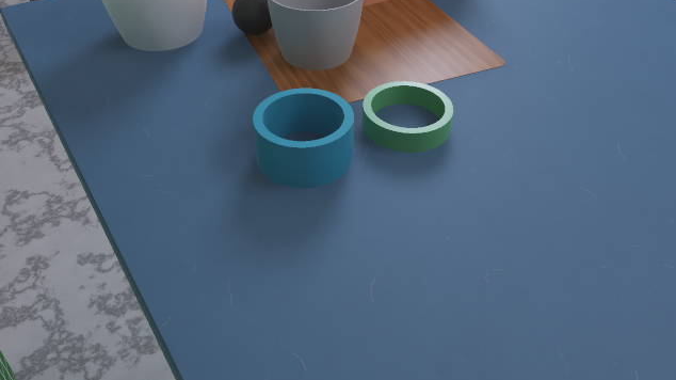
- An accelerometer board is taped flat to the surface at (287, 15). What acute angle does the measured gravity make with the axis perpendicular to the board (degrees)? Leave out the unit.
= 87
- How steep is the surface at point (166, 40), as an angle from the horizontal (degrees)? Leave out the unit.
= 74
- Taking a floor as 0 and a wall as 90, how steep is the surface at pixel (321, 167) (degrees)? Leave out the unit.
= 90
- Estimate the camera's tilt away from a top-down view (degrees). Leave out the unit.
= 47
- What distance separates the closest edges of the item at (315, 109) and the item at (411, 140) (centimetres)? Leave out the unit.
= 2
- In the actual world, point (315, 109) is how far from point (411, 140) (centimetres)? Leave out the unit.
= 10
